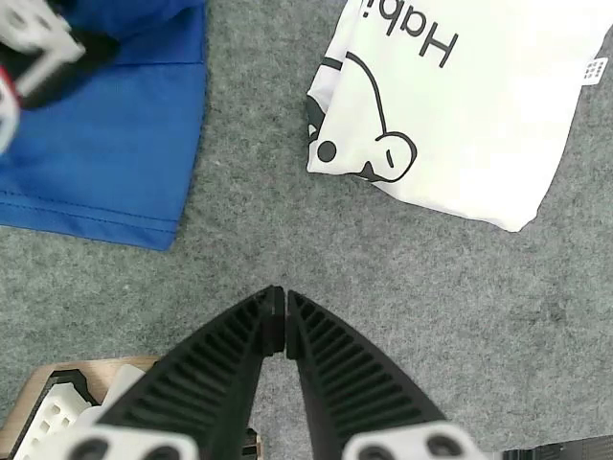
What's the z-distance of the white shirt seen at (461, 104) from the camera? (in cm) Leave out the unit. 23.2
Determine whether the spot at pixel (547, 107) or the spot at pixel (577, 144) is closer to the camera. spot at pixel (547, 107)
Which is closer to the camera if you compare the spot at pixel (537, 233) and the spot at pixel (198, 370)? spot at pixel (198, 370)
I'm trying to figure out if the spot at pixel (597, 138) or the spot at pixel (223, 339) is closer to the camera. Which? spot at pixel (223, 339)
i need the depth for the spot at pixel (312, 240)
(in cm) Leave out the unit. 25.9
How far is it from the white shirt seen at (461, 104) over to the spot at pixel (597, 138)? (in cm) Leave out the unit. 12.0
